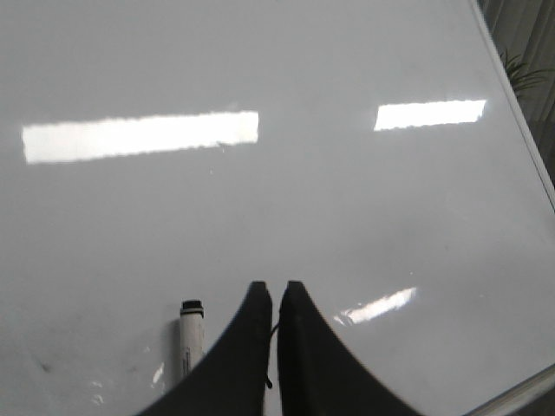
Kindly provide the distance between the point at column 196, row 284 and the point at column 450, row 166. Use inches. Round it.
13 inches
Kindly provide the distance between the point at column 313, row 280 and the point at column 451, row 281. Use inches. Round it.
6 inches
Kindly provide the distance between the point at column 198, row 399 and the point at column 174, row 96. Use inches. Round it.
12 inches
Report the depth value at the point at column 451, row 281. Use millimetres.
419 millimetres
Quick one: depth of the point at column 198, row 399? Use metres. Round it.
0.06 metres
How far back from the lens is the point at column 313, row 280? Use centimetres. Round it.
35 centimetres
